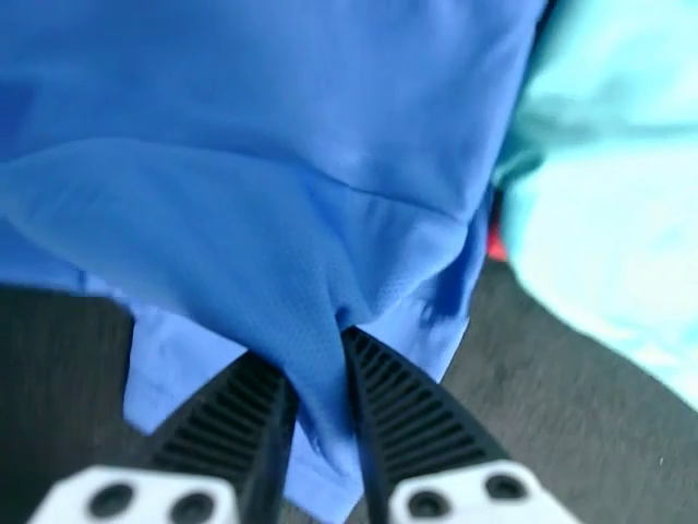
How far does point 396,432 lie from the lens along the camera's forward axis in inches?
3.59

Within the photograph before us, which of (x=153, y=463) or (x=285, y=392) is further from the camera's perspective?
(x=285, y=392)

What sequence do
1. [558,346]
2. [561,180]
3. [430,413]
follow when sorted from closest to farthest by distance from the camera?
[430,413], [561,180], [558,346]

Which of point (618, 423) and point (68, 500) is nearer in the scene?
point (68, 500)

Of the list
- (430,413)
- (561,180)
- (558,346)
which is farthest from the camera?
(558,346)

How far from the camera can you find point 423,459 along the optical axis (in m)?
0.085

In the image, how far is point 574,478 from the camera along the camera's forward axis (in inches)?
9.29

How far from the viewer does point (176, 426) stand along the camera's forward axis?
0.089 meters

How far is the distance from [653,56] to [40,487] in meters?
0.289

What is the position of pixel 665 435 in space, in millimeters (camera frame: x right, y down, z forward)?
(155, 86, 238)

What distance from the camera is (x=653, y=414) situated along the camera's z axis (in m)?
0.236

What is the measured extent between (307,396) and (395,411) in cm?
2.5

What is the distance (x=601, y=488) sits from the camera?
0.782 feet

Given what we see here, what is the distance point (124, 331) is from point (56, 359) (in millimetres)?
30

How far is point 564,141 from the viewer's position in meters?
0.169

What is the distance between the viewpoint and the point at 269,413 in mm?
97

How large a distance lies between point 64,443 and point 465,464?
0.192 m

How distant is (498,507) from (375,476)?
2.0cm

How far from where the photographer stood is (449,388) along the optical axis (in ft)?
0.729

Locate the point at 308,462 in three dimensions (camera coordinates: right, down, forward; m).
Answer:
(-0.016, 0.090, 0.216)

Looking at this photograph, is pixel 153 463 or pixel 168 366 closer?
pixel 153 463

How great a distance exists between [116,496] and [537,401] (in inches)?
7.83

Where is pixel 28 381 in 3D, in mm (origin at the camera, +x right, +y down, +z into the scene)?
(-128, 51, 202)
